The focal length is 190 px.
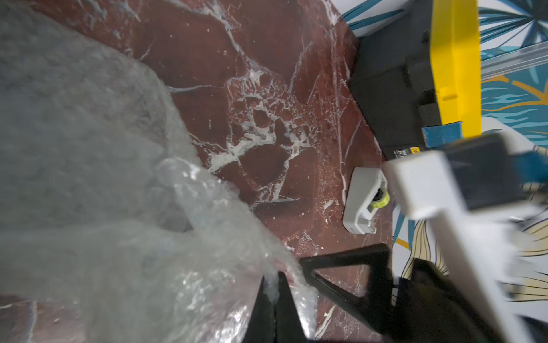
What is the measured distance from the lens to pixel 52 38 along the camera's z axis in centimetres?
11.5

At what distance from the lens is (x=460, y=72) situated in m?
0.279

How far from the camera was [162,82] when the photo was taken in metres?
0.156

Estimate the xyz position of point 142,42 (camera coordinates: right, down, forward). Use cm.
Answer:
(-10.0, -9.2, 14.7)

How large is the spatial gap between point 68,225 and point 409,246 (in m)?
0.724

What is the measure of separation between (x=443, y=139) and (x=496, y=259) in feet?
1.230

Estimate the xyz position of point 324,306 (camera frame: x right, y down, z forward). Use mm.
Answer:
(83, 204, 308)

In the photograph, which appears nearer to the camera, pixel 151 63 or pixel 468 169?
pixel 468 169

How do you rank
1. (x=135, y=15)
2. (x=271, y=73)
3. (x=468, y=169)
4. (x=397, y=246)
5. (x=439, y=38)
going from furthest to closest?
(x=397, y=246) > (x=439, y=38) > (x=271, y=73) > (x=135, y=15) > (x=468, y=169)

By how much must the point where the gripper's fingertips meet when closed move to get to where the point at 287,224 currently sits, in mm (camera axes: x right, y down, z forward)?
(19, 16, 158)

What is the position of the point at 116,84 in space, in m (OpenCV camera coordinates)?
(-0.111, -0.057, 0.136)

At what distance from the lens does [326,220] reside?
320mm

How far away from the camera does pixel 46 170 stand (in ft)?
0.369

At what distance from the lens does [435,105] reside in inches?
12.85

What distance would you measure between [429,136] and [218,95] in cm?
42.0

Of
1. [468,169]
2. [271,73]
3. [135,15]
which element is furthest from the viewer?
[271,73]

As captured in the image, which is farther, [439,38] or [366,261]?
[439,38]

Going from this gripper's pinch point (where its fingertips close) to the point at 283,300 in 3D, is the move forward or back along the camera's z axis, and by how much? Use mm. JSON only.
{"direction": "back", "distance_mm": 22}

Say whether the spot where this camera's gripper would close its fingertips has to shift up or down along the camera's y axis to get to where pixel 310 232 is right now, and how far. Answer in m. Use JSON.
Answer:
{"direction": "down", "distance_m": 0.036}

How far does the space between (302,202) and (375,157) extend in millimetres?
302

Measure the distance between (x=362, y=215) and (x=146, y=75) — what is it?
1.187ft

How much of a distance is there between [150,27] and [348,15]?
1.316 feet

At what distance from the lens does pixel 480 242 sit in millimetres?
92

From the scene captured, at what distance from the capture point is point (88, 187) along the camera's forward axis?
124 millimetres

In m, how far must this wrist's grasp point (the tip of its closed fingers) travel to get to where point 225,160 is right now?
0.125

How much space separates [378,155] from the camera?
0.493m

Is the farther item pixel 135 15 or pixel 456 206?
pixel 135 15
